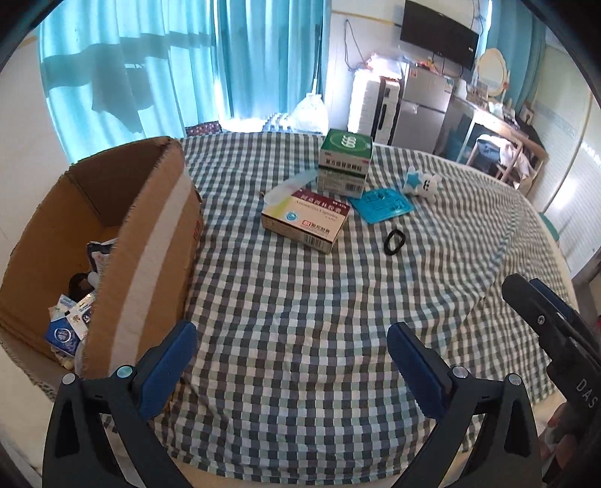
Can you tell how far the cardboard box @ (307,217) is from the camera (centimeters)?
30.3 cm, roughly.
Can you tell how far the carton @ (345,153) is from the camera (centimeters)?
30.1 cm, roughly.
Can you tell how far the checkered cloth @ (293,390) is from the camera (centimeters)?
20.9 cm, roughly.
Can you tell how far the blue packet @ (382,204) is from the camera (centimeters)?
34.7 cm, roughly.
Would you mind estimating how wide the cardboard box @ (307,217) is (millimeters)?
Around 92 mm across.
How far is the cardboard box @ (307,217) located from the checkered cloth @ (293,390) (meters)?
My estimate is 0.211 m.
